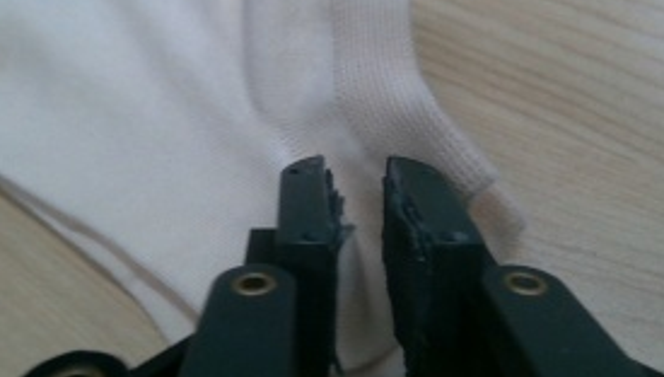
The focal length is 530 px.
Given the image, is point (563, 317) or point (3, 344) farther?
point (3, 344)

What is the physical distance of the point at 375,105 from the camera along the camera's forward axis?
0.102 meters

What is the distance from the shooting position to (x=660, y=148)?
120mm

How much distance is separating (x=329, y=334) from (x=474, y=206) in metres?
0.043

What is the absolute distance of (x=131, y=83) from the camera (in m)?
0.133

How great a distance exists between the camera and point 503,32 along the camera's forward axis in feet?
0.465

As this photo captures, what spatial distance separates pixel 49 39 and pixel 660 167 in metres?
0.163

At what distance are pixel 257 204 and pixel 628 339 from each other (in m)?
0.076

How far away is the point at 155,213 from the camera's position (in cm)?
10.9

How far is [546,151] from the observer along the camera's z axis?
0.124 meters

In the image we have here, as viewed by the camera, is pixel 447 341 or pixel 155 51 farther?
pixel 155 51

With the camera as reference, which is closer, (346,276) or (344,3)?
(346,276)

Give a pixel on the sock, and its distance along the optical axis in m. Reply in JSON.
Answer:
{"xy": [117, 102], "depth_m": 0.131}

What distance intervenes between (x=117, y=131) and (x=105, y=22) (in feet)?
0.134

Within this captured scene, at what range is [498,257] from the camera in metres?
0.114

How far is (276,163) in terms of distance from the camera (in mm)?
108

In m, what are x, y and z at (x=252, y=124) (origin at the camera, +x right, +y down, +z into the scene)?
(-0.017, -0.014, 0.113)

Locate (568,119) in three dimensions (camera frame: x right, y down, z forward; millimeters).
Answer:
(57, -17, 127)
